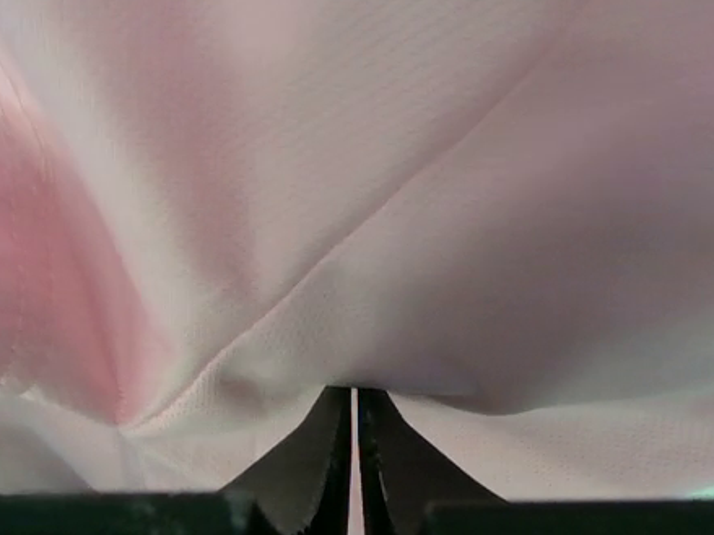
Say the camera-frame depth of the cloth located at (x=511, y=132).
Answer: 11.2 centimeters
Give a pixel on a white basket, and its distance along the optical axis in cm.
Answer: I can't tell, because I don't see any white basket.
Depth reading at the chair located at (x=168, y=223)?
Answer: I can't see the chair here.
